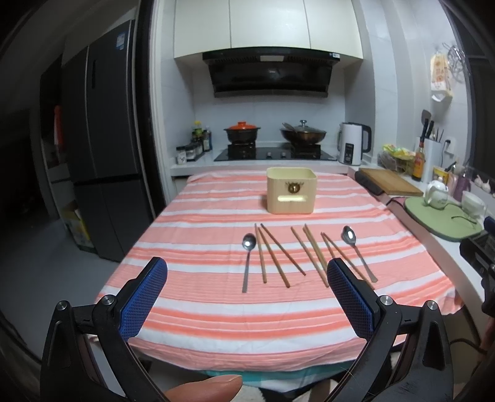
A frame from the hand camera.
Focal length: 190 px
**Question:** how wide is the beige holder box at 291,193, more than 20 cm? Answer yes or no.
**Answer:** no

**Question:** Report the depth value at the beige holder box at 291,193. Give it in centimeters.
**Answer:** Depth: 59.1 cm.

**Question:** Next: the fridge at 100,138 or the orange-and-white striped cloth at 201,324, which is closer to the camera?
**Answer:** Pretty sure it's the orange-and-white striped cloth.

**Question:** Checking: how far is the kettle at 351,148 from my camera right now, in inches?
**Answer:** Roughly 36.0 in from the viewpoint.

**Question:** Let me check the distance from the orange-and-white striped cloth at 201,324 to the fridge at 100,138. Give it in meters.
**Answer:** Best guess: 1.260 m.

